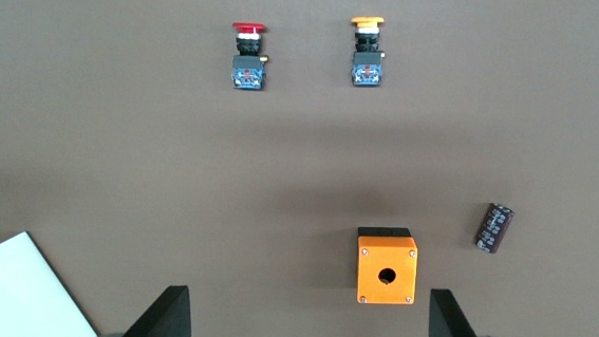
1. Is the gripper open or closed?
The gripper is open.
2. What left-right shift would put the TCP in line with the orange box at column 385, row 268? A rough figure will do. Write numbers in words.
Right: seventy-one millimetres.
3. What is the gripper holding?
The gripper isn't holding or touching anything.
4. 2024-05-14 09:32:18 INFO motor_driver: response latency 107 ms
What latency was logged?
107 ms
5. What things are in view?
There are two push-button switches, one red and one yellow, an orange and black box with a hole, a dark cylinder with light markings, and part of a white flat object.
